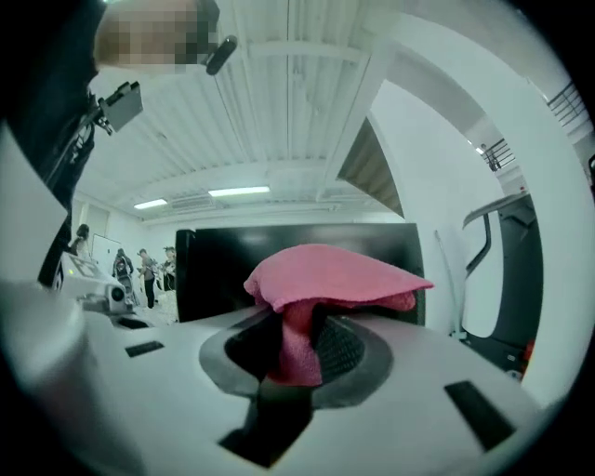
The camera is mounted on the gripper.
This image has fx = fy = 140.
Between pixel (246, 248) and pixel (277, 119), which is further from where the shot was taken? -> pixel (277, 119)
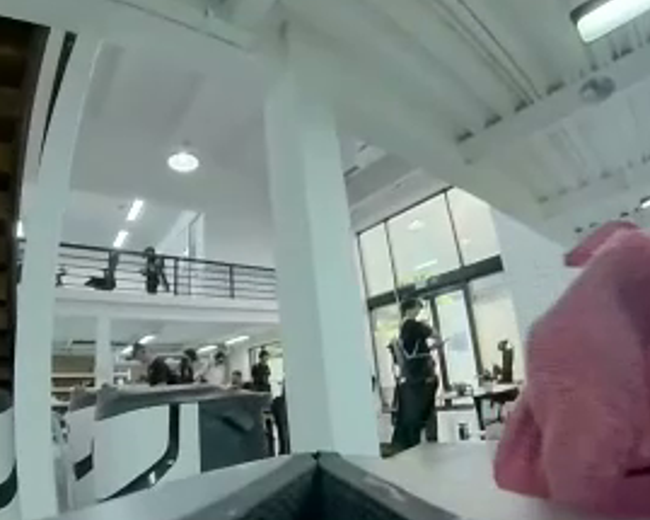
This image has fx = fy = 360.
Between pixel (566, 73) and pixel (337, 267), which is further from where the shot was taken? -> pixel (566, 73)
